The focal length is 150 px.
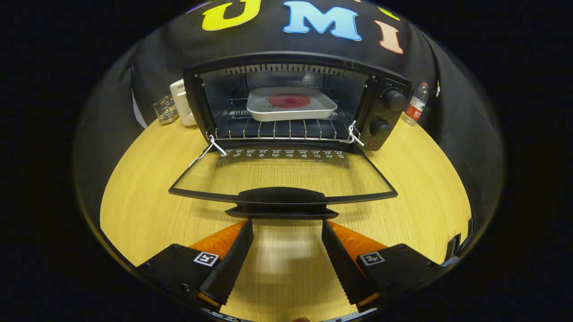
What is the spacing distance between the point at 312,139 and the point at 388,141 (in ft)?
0.718

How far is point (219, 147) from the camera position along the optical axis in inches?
8.61

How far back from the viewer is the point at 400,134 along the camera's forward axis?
32.3 cm

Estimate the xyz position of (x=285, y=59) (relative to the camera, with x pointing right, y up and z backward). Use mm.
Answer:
(-6, 137, -121)

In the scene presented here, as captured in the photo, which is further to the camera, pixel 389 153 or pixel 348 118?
pixel 389 153

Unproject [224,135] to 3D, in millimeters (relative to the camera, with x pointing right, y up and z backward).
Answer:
(-110, 59, -220)

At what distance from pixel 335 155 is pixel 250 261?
0.216 metres

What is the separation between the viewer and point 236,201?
0.125m

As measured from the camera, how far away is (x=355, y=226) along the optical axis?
0.164m

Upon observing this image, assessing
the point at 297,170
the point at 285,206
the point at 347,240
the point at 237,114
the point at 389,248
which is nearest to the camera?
the point at 389,248

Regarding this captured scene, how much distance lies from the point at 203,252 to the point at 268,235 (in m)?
0.097

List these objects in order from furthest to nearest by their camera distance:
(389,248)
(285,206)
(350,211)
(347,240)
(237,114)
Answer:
(237,114), (350,211), (285,206), (347,240), (389,248)

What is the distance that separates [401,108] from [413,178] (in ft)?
0.546

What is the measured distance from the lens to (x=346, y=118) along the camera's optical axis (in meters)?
0.230

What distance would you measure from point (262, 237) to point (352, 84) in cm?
28.9

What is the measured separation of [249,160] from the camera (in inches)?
8.81

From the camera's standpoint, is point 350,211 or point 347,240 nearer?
point 347,240

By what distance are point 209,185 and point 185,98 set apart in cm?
23.7

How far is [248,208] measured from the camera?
5.19 inches

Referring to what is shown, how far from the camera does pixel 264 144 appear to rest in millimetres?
235

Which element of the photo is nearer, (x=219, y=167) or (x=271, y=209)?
(x=271, y=209)

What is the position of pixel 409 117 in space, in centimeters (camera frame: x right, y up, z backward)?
(42.3, 20.3, -36.4)

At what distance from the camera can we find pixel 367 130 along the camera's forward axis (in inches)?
8.07
